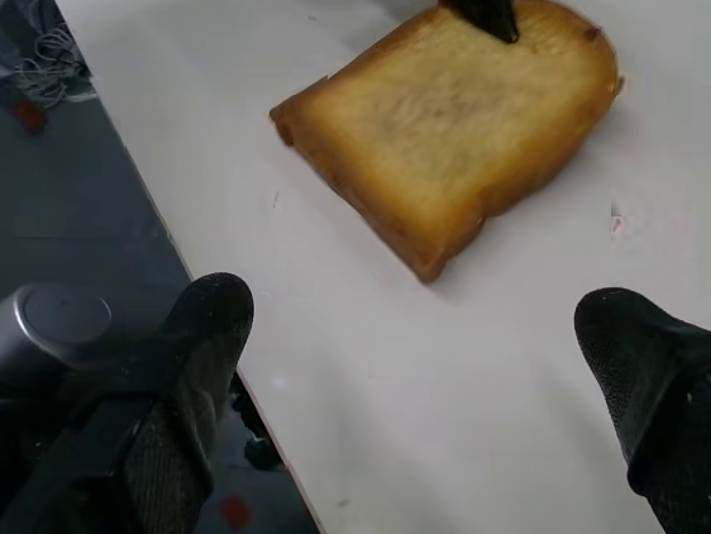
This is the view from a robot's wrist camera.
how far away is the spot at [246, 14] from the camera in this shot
about 11.9 in
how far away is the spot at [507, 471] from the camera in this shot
about 6.3 in
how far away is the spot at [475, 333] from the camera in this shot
about 7.3 in
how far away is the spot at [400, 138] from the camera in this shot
about 8.4 in
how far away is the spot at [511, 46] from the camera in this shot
about 9.0 in
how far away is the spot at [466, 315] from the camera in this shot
about 7.5 in
